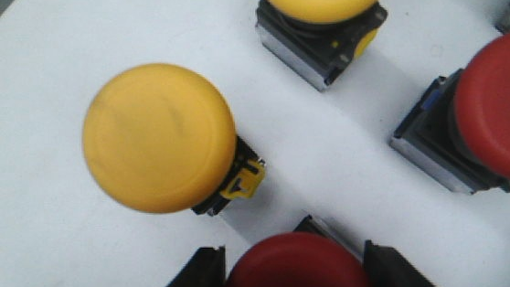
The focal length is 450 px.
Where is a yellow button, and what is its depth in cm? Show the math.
Location: (159, 130)
Edge pixels: (83, 138), (235, 138)
Span in pixels = 235 − 83 = 152 px
Real span ≈ 3.7 cm
Depth = focal length × real span ÷ span in pixels = 450 × 3.7 ÷ 152 = 11.0 cm
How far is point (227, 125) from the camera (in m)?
0.112
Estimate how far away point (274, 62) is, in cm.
18.8
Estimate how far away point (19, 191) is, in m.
0.186
